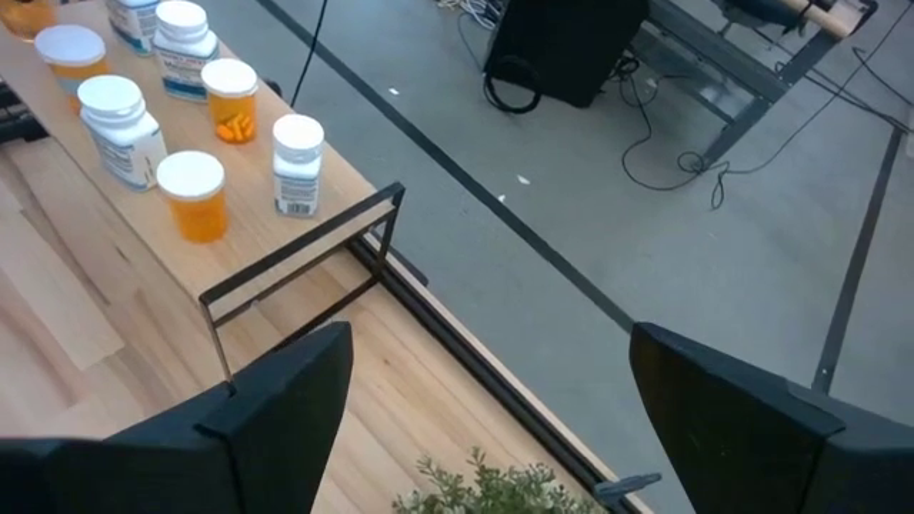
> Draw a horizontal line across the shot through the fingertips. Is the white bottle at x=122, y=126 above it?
Yes.
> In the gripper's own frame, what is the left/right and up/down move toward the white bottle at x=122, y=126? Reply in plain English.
The lateral and vertical move bringing the gripper in line with the white bottle at x=122, y=126 is 26.1 centimetres left and 2.8 centimetres up.
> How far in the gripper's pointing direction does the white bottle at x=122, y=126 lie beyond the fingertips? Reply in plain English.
The white bottle at x=122, y=126 lies ahead of the gripper tips, along the gripper axis, by 26.4 centimetres.
